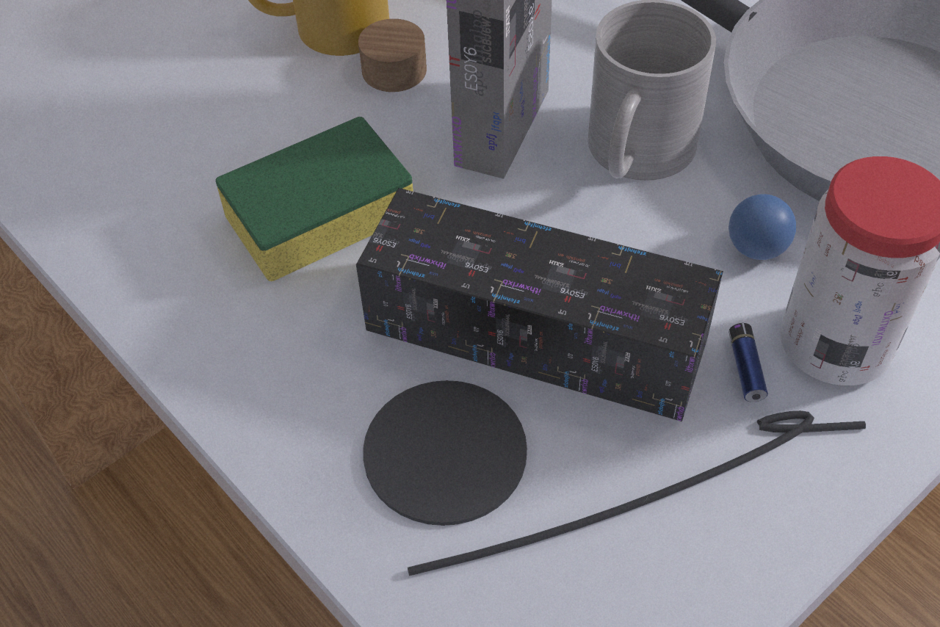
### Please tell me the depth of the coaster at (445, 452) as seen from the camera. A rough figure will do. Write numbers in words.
sixty-nine centimetres

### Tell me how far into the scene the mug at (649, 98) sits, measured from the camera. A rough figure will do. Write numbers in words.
seventy-six centimetres

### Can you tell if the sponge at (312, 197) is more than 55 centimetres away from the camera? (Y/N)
Y

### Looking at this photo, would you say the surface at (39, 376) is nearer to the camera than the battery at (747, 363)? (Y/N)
N

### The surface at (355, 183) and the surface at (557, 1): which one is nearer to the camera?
the surface at (355, 183)

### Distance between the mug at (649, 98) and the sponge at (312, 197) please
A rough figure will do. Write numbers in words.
twenty-three centimetres

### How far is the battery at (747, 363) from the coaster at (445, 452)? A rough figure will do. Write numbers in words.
nineteen centimetres

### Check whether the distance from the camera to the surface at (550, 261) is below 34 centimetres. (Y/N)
N

